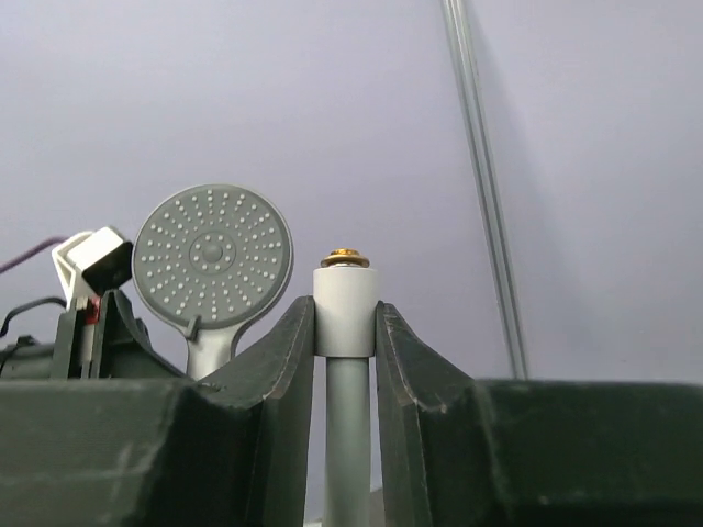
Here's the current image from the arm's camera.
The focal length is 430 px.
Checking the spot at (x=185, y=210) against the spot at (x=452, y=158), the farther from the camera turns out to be the spot at (x=452, y=158).
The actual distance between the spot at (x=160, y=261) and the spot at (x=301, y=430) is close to 10 inches.
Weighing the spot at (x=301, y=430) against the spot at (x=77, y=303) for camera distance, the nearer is the spot at (x=301, y=430).
